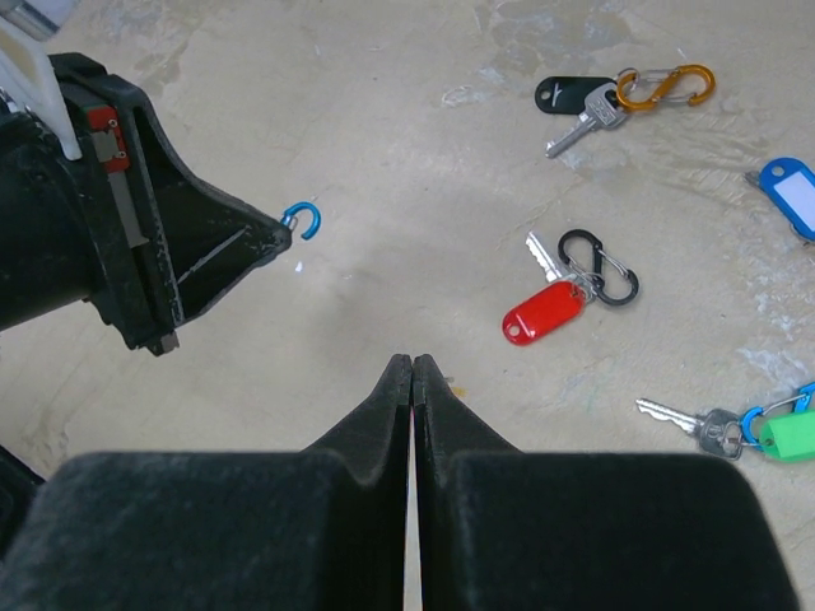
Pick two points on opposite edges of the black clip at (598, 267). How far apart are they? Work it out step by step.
Physical size: about 5.1 cm
Opposite edges: (565, 234), (631, 299)
Size in pixels = sqrt((631 - 565)^2 + (299 - 234)^2) = 93 px
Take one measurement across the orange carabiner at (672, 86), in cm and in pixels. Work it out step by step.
Physical size: about 5.1 cm
Opposite edges: (616, 92), (714, 83)
Size in pixels = sqrt((714 - 616)^2 + (92 - 83)^2) = 98 px
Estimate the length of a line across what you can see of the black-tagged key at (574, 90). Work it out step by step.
Physical size: about 2.3 cm
Opposite edges: (574, 77), (574, 115)
Size in pixels = 115 - 77 = 38 px
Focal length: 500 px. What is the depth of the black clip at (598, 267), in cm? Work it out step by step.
Distance from the camera = focal length * physical size / size in pixels = 500 * 5.1 / 93 = 27.4 cm
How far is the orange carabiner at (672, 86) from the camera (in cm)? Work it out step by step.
Distance from the camera = focal length * physical size / size in pixels = 500 * 5.1 / 98 = 26.0 cm
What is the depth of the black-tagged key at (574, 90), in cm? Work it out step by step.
Distance from the camera = focal length * physical size / size in pixels = 500 * 2.3 / 38 = 30.3 cm
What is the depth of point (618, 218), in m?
0.279
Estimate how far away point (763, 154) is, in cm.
26.1
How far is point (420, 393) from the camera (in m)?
0.108
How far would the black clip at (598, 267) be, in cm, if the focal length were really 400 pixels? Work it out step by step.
Distance from the camera = focal length * physical size / size in pixels = 400 * 5.1 / 93 = 21.9 cm
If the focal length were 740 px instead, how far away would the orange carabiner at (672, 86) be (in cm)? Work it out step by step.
Distance from the camera = focal length * physical size / size in pixels = 740 * 5.1 / 98 = 38.5 cm
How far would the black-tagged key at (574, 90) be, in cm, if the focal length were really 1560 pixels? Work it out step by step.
Distance from the camera = focal length * physical size / size in pixels = 1560 * 2.3 / 38 = 94.4 cm
